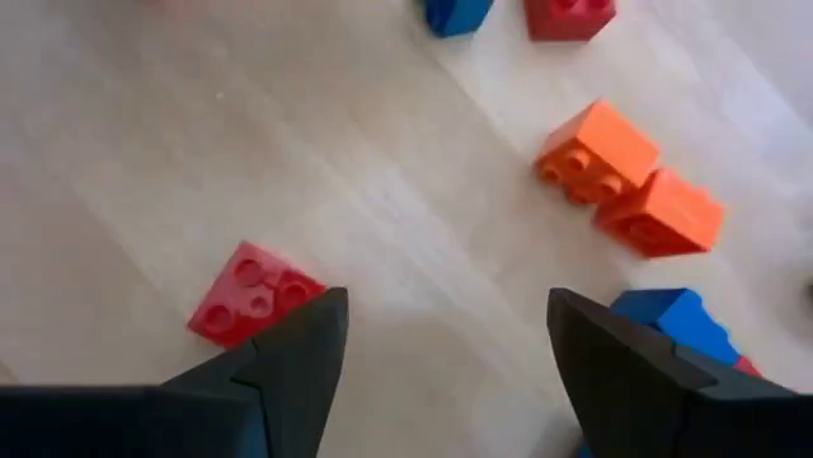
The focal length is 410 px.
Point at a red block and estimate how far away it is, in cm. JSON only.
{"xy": [563, 19], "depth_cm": 17.5}
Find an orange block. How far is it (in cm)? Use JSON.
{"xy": [597, 159], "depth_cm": 15.1}
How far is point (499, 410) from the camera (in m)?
0.159
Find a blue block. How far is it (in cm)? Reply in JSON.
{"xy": [450, 24], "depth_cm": 17.0}
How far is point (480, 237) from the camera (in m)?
0.168
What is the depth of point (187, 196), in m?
0.148
